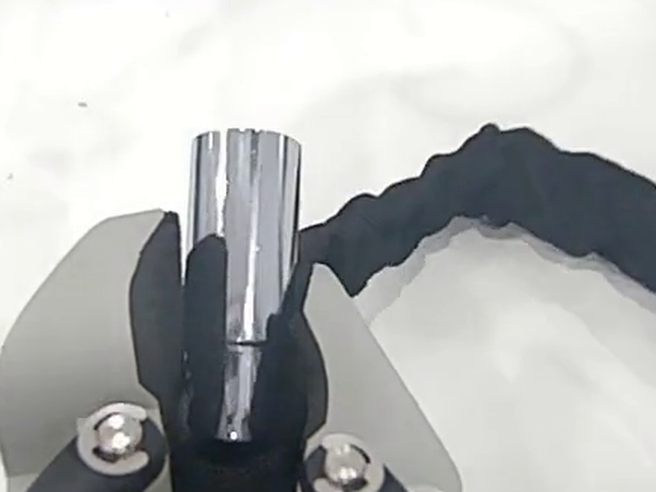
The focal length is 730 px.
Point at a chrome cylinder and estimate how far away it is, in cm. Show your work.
Location: (243, 187)
Edge pixels: (236, 441), (244, 130)
Size in pixels = √((244 − 236)² + (441 − 130)²) = 311 px
Real size ≈ 4.9 cm
Depth = focal length × real size / size in pixels = 730 × 4.9 / 311 = 11.5 cm
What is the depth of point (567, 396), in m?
0.200
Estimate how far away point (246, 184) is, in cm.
11.4
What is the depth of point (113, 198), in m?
0.273
